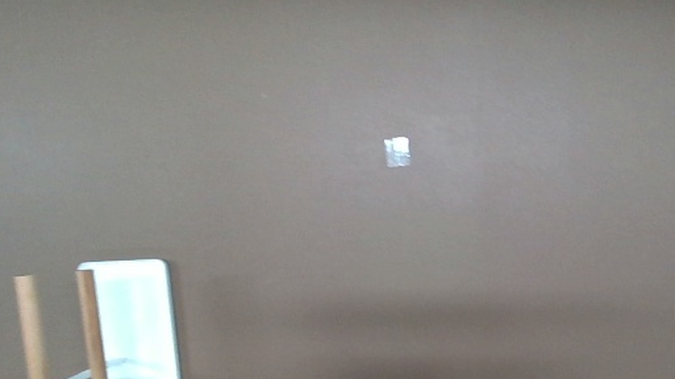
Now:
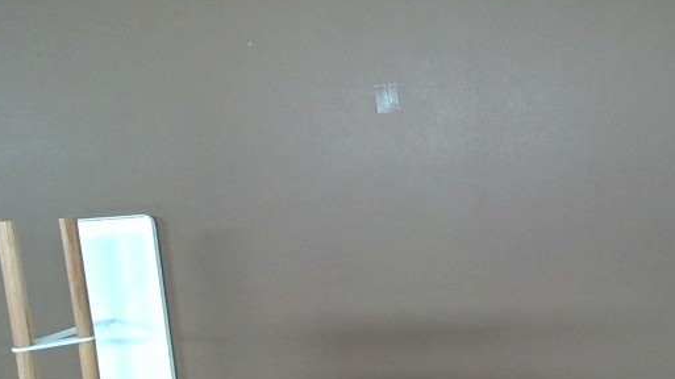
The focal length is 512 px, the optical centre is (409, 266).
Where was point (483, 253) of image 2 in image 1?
[488, 303]
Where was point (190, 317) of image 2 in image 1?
[200, 359]
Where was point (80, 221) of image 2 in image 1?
[96, 269]
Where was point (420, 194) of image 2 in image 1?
[428, 244]
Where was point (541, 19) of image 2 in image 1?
[549, 78]
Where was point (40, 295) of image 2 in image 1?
[53, 334]
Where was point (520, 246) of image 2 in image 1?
[525, 297]
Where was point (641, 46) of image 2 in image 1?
[646, 106]
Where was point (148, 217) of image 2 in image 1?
[160, 261]
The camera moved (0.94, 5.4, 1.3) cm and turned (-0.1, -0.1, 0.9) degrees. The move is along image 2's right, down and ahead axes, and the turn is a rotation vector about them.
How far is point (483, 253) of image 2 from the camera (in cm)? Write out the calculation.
Same point in image 1: (488, 303)
Lens distortion: small
Without the rotation = (488, 303) rotated by (0.1, 0.1, -0.9) degrees = (489, 301)
Shift in y = 301 - 253 = 48 px
Pixels from centre = 301 - 266 = 35 px
Depth = (focal length * move down - pixels from centre * move ahead) / shift = (512 * 5.4 - 35 * 1.3) / 48 = (2764.8 - 45.5) / 48 = 2719.3 / 48 = 56.7 cm
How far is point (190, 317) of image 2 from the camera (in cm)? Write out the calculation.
Same point in image 1: (200, 359)
Lens distortion: small
Without the rotation = (200, 359) rotated by (0.1, 0.1, -0.9) degrees = (203, 361)
Shift in y = 361 - 317 = 44 px
Pixels from centre = 361 - 266 = 95 px
Depth = (focal length * move down - pixels from centre * move ahead) / shift = (512 * 5.4 - 95 * 1.3) / 44 = (2764.8 - 123.5) / 44 = 2641.3 / 44 = 60.0 cm
